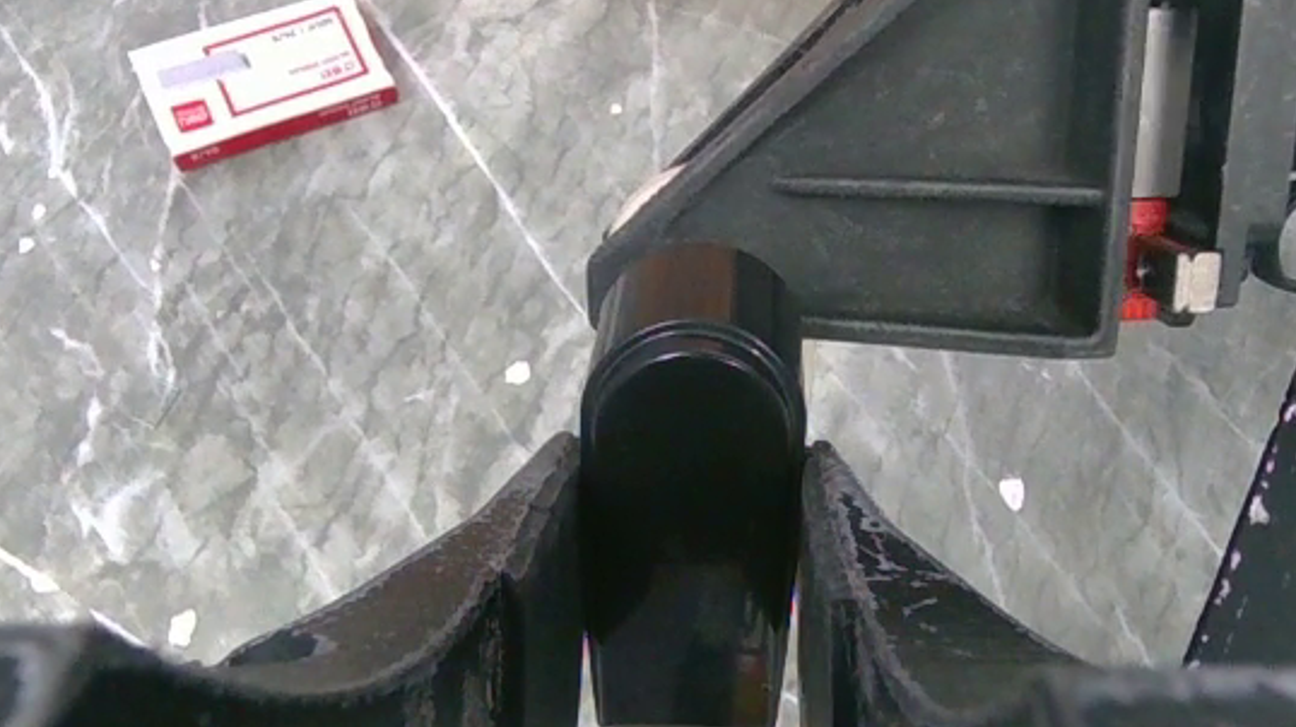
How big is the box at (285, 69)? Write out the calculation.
Actual size ≈ 6.7 cm
Edges: (152, 113), (372, 42)
Size in pixels = √((372 − 152)² + (113 − 42)²) = 231 px
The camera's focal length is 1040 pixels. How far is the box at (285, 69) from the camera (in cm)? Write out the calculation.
Depth = focal length × actual size ÷ size in pixels = 1040 × 6.7 ÷ 231 = 30.2 cm
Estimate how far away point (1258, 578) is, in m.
0.339
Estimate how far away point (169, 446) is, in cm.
28.7
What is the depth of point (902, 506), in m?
0.324
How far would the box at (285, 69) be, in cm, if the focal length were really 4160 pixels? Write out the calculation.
Depth = focal length × actual size ÷ size in pixels = 4160 × 6.7 ÷ 231 = 120.7 cm
